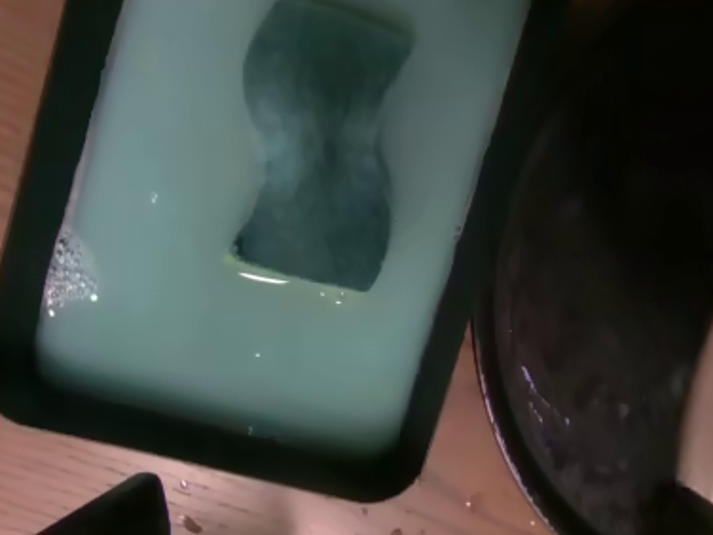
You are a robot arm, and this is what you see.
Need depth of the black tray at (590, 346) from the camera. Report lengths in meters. 0.303 meters
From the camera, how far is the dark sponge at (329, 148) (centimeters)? 26.5 centimeters
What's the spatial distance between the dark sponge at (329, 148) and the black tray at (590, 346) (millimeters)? 163 millimeters
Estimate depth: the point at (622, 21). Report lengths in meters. 0.292 meters
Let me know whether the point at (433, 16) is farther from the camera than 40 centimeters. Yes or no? no
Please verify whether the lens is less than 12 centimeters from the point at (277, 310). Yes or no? no
